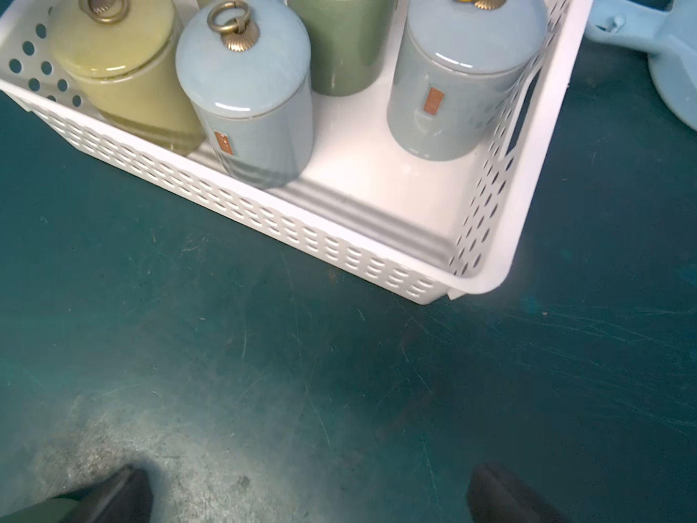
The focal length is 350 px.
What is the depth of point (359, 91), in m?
0.298
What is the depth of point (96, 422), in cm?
24.6
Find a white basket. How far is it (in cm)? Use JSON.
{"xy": [414, 222], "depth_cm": 27.2}
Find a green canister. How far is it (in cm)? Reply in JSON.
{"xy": [346, 24], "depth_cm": 23.8}
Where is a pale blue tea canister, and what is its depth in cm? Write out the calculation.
Location: (242, 55)
Opposite edges: (189, 96), (310, 91)
Apparent size = sqrt((310 - 189)^2 + (96 - 91)^2) = 121 px
Actual size: about 7.3 cm
Distance from the camera = focal length * actual size / apparent size = 350 * 7.3 / 121 = 21.1 cm
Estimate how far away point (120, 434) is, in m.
0.243
